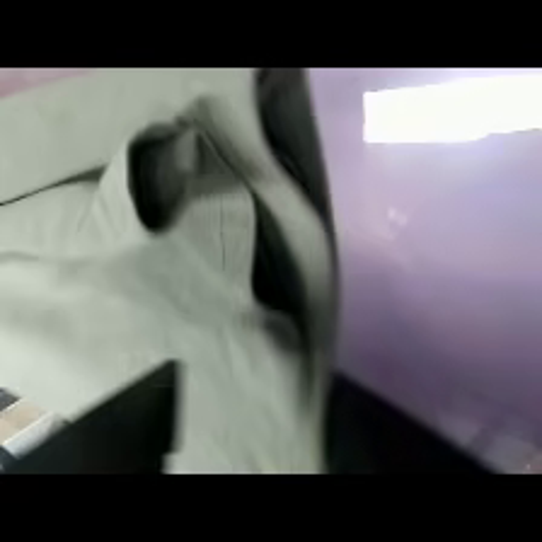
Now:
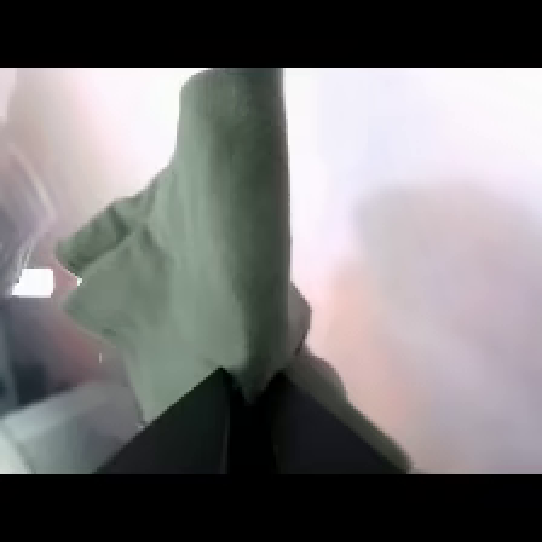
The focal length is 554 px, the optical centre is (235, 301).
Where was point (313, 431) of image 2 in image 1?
on the gripper
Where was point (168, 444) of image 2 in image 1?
on the gripper
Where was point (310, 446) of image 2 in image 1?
on the gripper
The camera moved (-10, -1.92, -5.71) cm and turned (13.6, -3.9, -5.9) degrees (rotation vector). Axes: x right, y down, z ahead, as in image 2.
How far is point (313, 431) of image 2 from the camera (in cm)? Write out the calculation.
Match in image 1: it moves with the camera, so can't triangulate
Depth ≈ 14.3 cm
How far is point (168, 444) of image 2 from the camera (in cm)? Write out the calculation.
Match in image 1: it moves with the camera, so can't triangulate
Depth ≈ 13.3 cm
